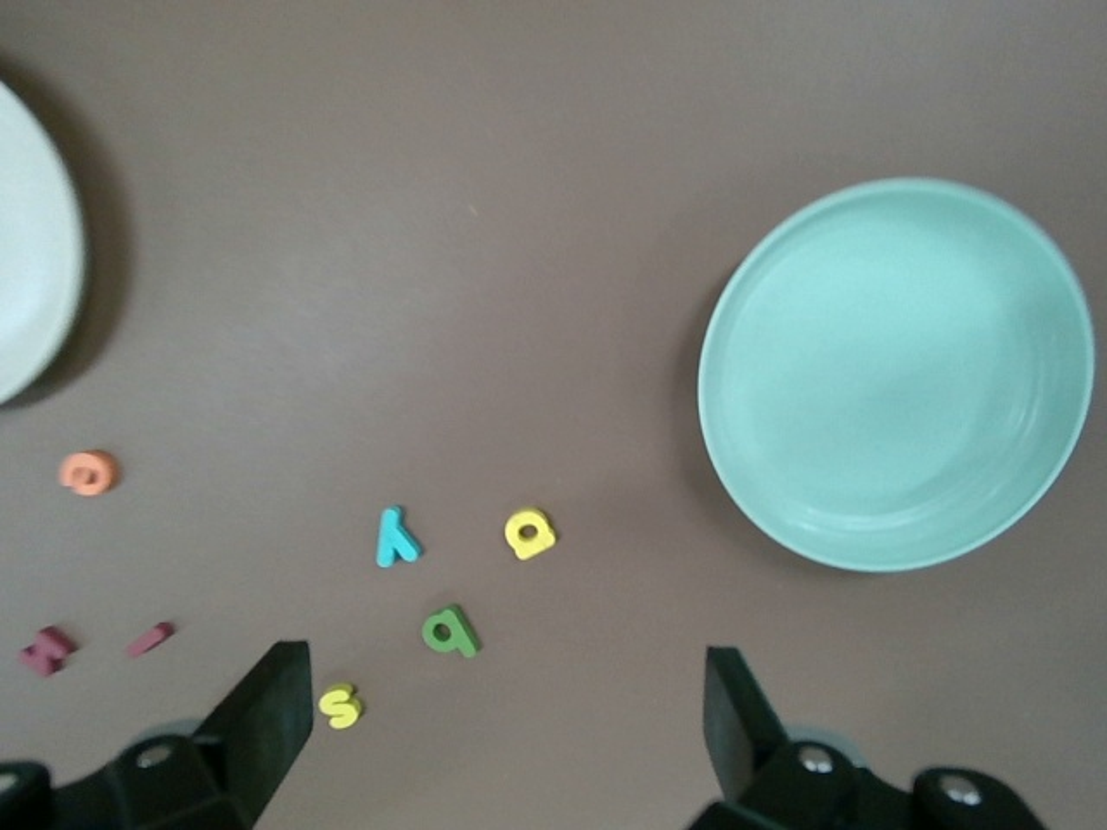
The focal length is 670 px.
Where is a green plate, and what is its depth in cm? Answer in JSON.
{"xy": [898, 372], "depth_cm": 35.7}
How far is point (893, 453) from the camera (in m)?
0.364
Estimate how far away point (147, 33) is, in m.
0.348
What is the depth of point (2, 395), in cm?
35.8
